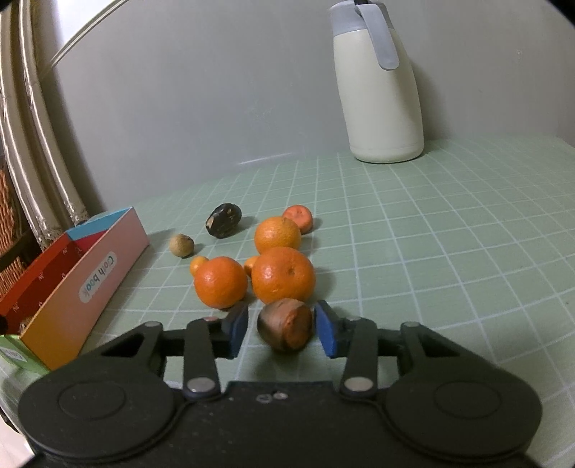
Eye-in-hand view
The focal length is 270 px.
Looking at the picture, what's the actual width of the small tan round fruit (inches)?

1.2 inches.

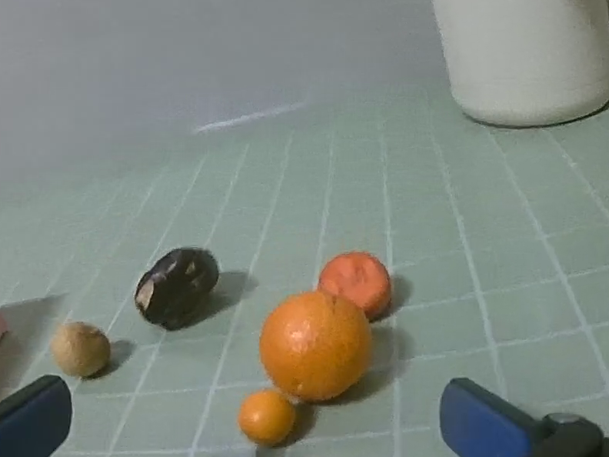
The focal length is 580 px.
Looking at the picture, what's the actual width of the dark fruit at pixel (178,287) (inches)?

1.2 inches.

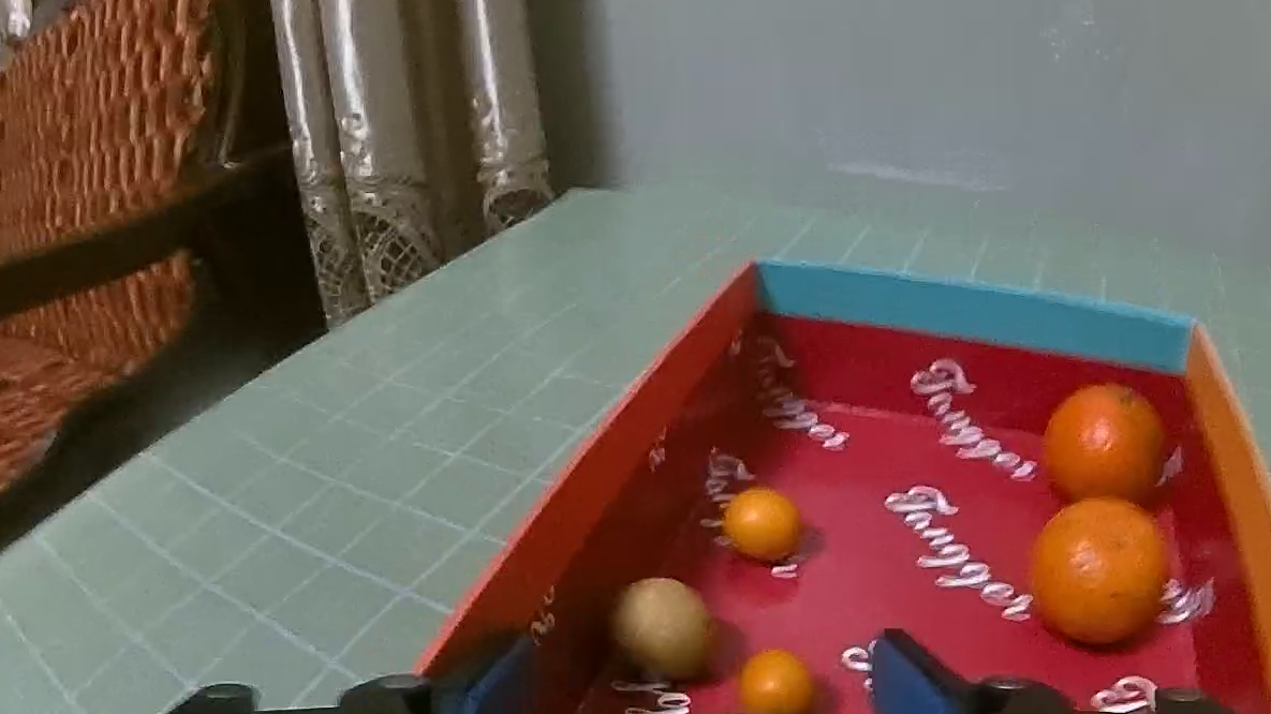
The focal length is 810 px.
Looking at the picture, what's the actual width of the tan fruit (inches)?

1.0 inches.

